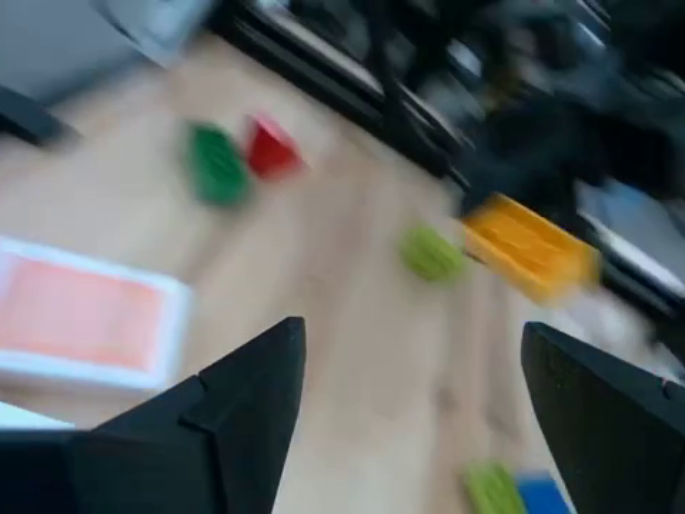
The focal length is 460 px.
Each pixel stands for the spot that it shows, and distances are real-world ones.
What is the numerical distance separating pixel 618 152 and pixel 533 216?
8.5 cm

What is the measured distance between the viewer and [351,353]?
0.316 m

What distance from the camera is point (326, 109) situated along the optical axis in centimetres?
51.8

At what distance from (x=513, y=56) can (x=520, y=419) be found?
260 millimetres

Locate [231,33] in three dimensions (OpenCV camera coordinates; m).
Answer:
(-0.116, -0.237, 0.499)

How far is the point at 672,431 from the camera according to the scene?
5.7 cm

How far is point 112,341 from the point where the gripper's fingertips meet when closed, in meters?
0.177

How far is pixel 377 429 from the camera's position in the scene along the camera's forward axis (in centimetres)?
28.7

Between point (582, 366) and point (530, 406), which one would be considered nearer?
point (582, 366)

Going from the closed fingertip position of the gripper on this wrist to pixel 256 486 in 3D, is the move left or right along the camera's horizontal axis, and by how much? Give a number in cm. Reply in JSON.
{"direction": "left", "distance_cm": 3.1}

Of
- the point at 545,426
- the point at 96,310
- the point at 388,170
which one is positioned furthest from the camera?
the point at 388,170

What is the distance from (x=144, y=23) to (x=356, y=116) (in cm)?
22.3

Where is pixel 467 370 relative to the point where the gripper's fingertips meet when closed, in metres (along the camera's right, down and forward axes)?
(0.081, 0.070, 0.250)

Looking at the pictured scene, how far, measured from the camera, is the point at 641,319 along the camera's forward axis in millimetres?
564

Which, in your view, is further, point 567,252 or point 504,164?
point 504,164

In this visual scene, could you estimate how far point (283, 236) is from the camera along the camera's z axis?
0.357 meters

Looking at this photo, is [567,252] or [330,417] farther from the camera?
[330,417]

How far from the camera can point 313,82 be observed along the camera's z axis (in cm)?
50.9

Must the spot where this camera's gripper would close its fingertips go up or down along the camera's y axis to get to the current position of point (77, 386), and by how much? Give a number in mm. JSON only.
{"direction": "down", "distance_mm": 40}

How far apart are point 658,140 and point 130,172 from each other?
326mm

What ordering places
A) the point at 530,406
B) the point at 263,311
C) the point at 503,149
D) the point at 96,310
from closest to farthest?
the point at 96,310, the point at 503,149, the point at 263,311, the point at 530,406

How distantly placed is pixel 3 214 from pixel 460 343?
0.316 metres

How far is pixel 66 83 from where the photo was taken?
351mm

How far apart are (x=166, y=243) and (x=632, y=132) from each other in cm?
28.6

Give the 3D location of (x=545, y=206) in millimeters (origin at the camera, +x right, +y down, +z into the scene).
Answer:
(125, -31, 277)

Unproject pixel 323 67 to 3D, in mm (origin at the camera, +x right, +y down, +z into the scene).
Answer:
(-21, -216, 534)

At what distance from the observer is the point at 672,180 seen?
0.788ft
